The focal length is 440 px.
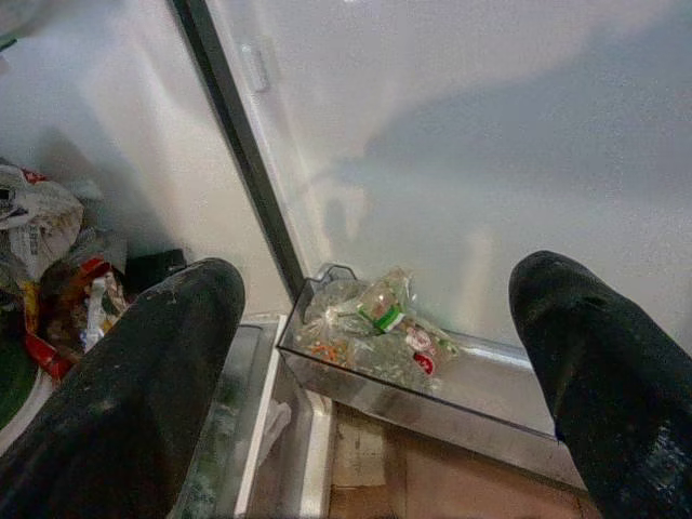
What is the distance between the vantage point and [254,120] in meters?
0.377

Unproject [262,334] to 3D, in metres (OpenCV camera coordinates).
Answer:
(-0.114, 0.103, 0.583)

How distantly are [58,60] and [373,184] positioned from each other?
10.87 inches

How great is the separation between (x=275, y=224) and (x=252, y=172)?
6.3cm

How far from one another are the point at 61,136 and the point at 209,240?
0.166 metres

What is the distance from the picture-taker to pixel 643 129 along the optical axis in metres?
0.293

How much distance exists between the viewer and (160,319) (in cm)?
6.9

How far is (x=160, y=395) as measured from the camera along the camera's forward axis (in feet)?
0.205

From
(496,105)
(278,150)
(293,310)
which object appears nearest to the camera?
(496,105)

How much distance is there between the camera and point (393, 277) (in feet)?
1.501

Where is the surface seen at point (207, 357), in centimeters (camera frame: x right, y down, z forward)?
(-2.5, 1.8, 7.8)

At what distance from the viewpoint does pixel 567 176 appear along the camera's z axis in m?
0.334

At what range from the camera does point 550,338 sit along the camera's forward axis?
0.271ft

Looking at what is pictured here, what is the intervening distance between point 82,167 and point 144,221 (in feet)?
0.252

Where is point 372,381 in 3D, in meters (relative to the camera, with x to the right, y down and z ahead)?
(0.022, 0.117, 0.417)

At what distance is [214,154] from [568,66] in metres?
0.296

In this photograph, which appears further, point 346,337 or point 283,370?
point 283,370

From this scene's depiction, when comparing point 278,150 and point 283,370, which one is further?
point 283,370

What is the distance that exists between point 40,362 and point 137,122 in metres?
0.225

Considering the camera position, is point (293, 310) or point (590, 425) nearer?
point (590, 425)

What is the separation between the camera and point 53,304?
0.412m

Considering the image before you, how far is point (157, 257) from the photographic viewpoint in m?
0.491

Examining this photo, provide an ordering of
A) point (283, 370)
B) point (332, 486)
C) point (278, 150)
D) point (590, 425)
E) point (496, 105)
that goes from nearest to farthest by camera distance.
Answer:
point (590, 425), point (496, 105), point (278, 150), point (283, 370), point (332, 486)
